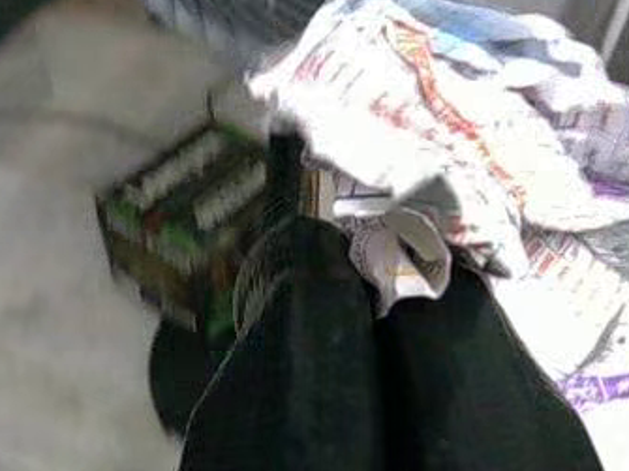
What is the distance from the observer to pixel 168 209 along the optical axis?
2.961ft

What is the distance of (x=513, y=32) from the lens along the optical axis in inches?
3.86

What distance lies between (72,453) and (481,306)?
0.875 metres

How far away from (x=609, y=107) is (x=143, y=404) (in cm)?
86.4

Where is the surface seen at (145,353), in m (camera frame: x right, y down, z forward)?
(-0.208, 0.145, 0.941)

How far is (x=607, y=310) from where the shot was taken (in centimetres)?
10.9

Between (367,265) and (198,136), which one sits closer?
(367,265)

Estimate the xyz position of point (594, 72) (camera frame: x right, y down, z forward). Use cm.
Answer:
(3.7, -2.2, 10.1)

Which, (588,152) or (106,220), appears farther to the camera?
(106,220)

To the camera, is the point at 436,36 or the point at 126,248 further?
the point at 126,248

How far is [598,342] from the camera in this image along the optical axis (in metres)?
0.108

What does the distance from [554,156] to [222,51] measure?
385mm

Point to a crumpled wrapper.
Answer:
(483, 152)

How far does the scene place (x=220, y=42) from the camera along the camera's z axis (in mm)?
456

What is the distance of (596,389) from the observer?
0.345ft

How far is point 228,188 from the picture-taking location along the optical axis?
92.5 centimetres

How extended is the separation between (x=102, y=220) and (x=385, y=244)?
888 mm

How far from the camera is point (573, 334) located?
10.6 centimetres
